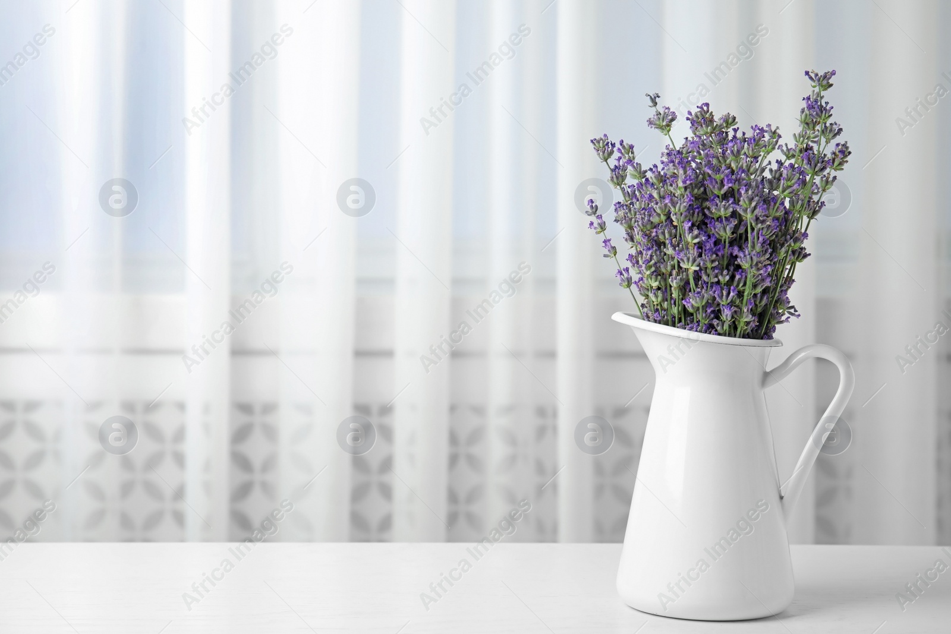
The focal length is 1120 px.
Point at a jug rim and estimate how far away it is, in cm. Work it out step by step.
Pixel: (692, 336)
Endpoints: (611, 317), (780, 345)
Size in pixels = √((780 - 611)² + (345 - 317)²) = 171 px
Actual size ≈ 12.9 cm
Depth = focal length × actual size / size in pixels = 1120 × 12.9 / 171 = 84.5 cm
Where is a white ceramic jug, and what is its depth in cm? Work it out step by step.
Pixel: (714, 478)
Endpoints: (700, 618), (729, 338)
Size in pixels = √((729 - 700)² + (618 - 338)²) = 281 px
Actual size ≈ 21.3 cm
Depth = focal length × actual size / size in pixels = 1120 × 21.3 / 281 = 84.9 cm
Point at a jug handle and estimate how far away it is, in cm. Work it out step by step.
Pixel: (822, 425)
Endpoints: (787, 518), (824, 345)
Size in pixels = √((824 - 787)² + (518 - 345)²) = 177 px
Actual size ≈ 13.6 cm
Depth = focal length × actual size / size in pixels = 1120 × 13.6 / 177 = 86.1 cm
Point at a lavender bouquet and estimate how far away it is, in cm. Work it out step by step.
Pixel: (721, 217)
Endpoints: (637, 308), (833, 71)
Size in pixels = √((833 - 637)² + (308 - 71)²) = 308 px
Actual size ≈ 22.9 cm
Depth = focal length × actual size / size in pixels = 1120 × 22.9 / 308 = 83.3 cm
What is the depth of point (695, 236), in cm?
82.2
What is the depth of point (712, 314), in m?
0.833
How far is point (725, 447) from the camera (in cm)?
84.3
